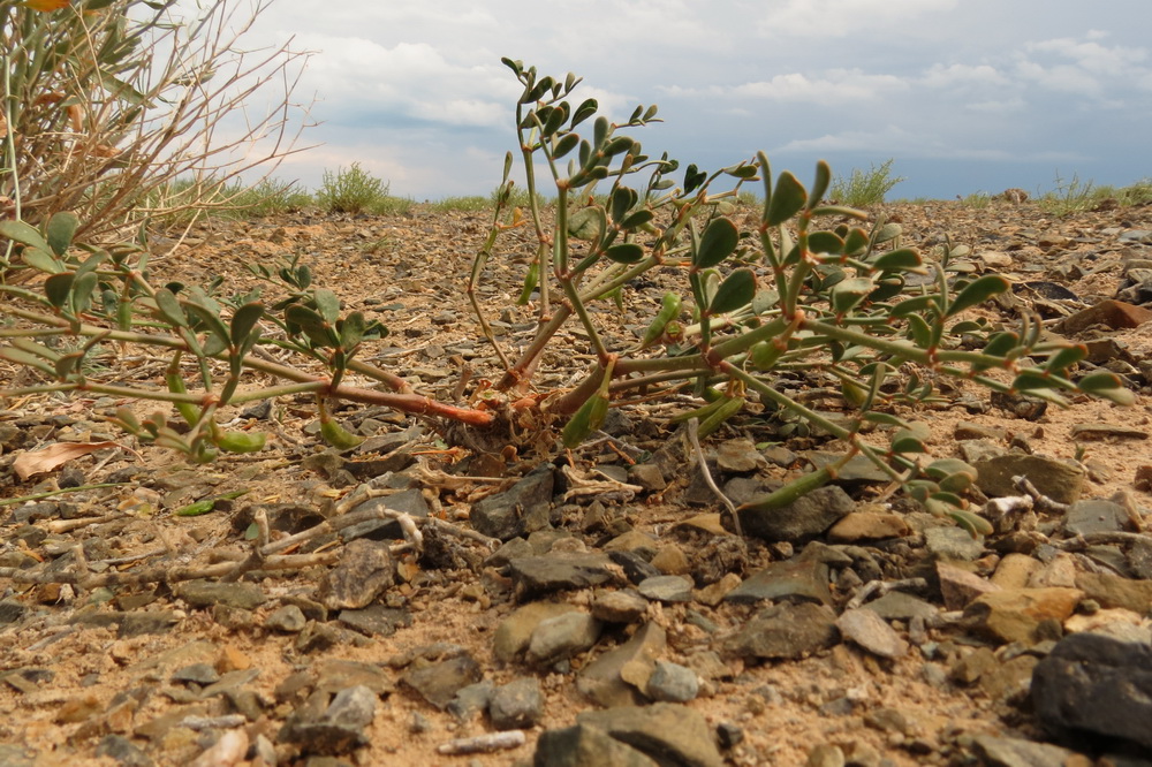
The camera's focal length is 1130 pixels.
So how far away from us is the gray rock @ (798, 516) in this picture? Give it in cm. 29.6 centimeters.
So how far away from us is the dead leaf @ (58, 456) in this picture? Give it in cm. 33.7 centimeters.
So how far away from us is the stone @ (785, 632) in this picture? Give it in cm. 25.1 centimeters.
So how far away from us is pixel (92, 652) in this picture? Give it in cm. 27.4 centimeters.
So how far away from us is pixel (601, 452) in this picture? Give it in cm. 36.4 centimeters.
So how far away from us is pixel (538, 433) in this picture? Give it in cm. 35.0 centimeters.
